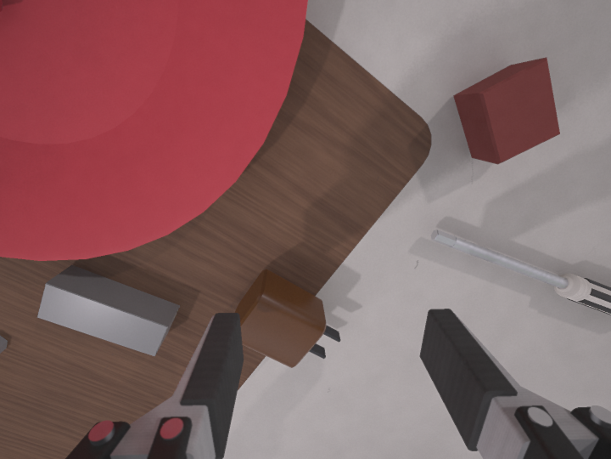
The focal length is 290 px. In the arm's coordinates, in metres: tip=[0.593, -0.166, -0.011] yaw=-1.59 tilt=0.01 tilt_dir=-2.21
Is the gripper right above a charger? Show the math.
Charger: at (283, 320)
Going straight down, the gripper lands at: (322, 275)
Error right in the image ≈ -0.020 m
Error up in the image ≈ -0.006 m
Image right, in the arm's axes = (cos(yaw), sin(yaw)) = (cos(-1.59), sin(-1.59)) = (-0.019, -1.000)
Image up, in the arm's axes = (-sin(yaw), cos(yaw)) = (1.000, -0.019)
Move = error right × image right + error up × image up = -0.020 × (-0.019, -1.000) + (-0.006) × (1.000, -0.019) = (-0.006, 0.020) m
New position = tip + move = (0.593, -0.166) + (-0.006, 0.020) = (0.587, -0.146) m
Length of the move = √((-0.006)² + 0.020²) = 0.021 m
Lined up (within 0.02 m)? 0.021 ≥ 0.02, so no
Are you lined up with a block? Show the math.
Block: at (107, 309)
Going straight down, the gripper lands at: (322, 275)
Error right in the image ≈ -0.099 m
Error up in the image ≈ -0.006 m
Image right, in the arm's axes = (cos(yaw), sin(yaw)) = (cos(-1.59), sin(-1.59)) = (-0.019, -1.000)
Image up, in the arm's axes = (-sin(yaw), cos(yaw)) = (1.000, -0.019)
Move = error right × image right + error up × image up = -0.099 × (-0.019, -1.000) + (-0.006) × (1.000, -0.019) = (-0.004, 0.099) m
New position = tip + move = (0.593, -0.166) + (-0.004, 0.099) = (0.589, -0.067) m
Length of the move = √((-0.004)² + 0.099²) = 0.099 m
Lined up (within 0.02 m)? 0.099 ≥ 0.02, so no
